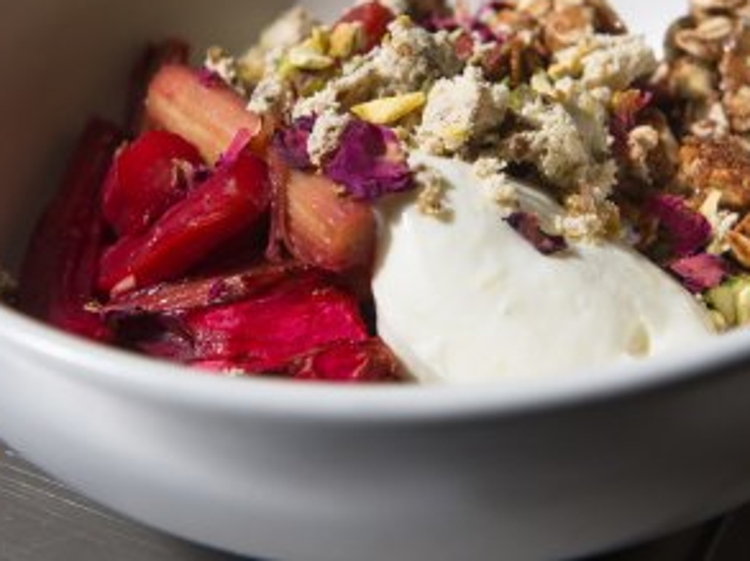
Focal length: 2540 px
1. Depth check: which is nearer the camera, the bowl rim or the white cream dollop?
the bowl rim
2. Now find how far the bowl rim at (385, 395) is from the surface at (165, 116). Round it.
about 12 centimeters
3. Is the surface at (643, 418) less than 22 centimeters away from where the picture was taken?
no
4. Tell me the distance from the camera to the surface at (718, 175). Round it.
about 45 centimeters
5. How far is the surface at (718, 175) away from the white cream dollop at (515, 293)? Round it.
about 7 centimeters
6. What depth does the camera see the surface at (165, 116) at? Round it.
about 45 centimeters
